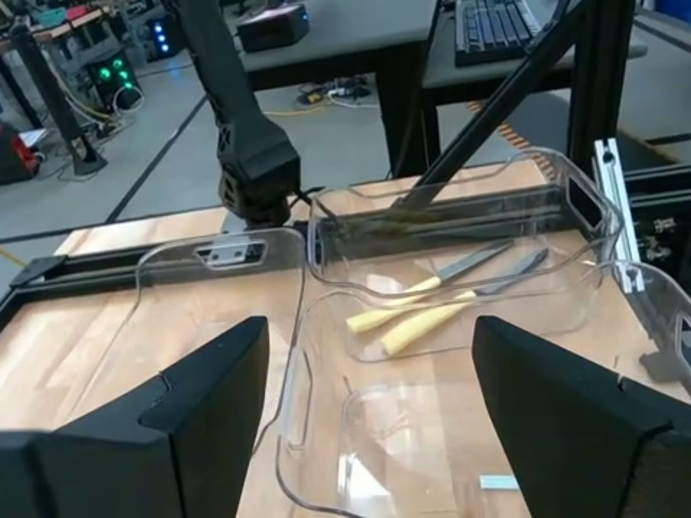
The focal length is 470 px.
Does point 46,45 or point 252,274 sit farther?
point 46,45

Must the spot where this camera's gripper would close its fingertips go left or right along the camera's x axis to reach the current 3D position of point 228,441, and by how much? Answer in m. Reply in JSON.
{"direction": "left", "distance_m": 0.026}

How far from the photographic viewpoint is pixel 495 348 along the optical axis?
9.9cm

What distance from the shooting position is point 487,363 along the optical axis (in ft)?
0.341

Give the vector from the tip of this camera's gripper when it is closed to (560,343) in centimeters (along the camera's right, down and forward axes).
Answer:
(18.4, 5.4, 30.7)

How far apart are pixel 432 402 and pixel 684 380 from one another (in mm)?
193

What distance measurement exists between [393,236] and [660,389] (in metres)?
0.305

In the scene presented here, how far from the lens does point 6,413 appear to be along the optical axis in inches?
18.30

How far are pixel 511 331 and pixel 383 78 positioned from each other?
834mm

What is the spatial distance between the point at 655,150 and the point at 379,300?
7.009 ft

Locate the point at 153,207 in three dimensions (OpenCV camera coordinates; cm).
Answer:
(-110.9, -29.5, 265.6)

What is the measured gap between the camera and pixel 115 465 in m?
0.046

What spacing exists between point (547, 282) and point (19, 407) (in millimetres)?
559

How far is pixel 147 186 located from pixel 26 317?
2.543 m

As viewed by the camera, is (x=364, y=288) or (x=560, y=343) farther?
(x=364, y=288)

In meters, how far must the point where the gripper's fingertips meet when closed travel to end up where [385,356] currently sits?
0.339

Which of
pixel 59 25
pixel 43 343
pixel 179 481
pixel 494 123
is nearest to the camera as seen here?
pixel 179 481

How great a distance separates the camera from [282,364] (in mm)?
454

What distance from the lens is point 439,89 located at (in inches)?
32.81

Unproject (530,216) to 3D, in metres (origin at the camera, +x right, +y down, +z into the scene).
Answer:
(0.213, -0.049, 0.545)

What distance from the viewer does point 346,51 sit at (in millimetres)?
837

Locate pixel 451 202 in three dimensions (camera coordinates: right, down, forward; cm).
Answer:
(12.9, -7.0, 57.6)

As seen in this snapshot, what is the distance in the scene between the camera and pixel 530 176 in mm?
618

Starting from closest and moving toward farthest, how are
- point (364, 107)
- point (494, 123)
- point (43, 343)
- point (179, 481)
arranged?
point (179, 481)
point (494, 123)
point (43, 343)
point (364, 107)

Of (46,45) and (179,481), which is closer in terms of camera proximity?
(179,481)

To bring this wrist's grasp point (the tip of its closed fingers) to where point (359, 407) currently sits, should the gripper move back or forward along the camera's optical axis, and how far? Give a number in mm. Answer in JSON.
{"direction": "forward", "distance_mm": 290}

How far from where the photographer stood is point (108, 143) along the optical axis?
12.546ft
